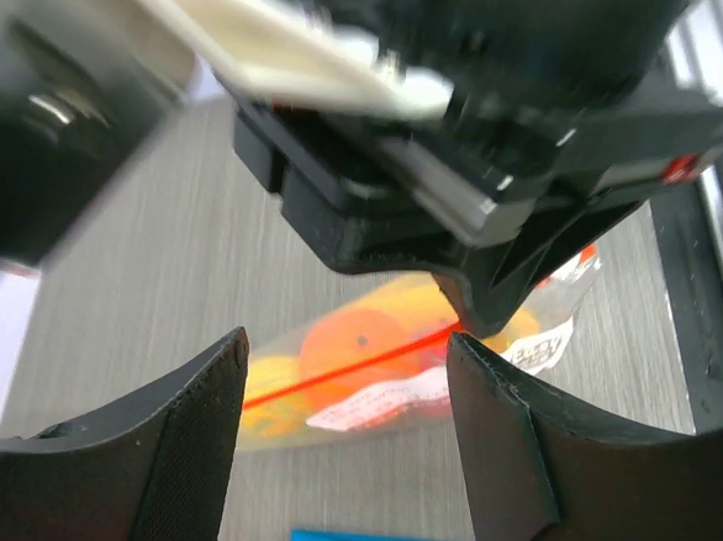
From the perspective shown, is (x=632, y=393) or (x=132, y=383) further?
(x=132, y=383)

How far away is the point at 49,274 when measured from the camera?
0.63m

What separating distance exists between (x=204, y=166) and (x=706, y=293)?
54.3 centimetres

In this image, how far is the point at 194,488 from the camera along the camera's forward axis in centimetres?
9.9

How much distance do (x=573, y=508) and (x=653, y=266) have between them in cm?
38.7

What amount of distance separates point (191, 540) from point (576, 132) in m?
0.10

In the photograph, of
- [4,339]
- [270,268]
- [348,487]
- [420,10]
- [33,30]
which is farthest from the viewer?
[4,339]

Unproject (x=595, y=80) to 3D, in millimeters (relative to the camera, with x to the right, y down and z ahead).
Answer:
(40, -32, 83)

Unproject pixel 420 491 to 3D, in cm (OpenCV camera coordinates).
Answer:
(4.7, 17.7, 38.3)

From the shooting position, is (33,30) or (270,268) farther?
(270,268)

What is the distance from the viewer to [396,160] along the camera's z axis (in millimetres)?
74

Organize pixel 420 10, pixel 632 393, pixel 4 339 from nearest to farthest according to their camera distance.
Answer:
1. pixel 420 10
2. pixel 632 393
3. pixel 4 339

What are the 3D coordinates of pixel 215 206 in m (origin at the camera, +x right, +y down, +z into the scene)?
(-0.173, -0.076, 0.576)

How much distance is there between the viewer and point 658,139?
0.297ft

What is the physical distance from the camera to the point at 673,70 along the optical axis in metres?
0.45

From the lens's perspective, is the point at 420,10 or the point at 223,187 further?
the point at 223,187

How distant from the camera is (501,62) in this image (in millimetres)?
80

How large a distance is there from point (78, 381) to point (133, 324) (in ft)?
0.30

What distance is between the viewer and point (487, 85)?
0.07 m

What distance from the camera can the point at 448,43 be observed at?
8.1 centimetres

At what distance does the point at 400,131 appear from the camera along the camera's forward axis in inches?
2.83

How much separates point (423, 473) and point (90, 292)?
0.46 m

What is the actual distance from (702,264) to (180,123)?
0.61m
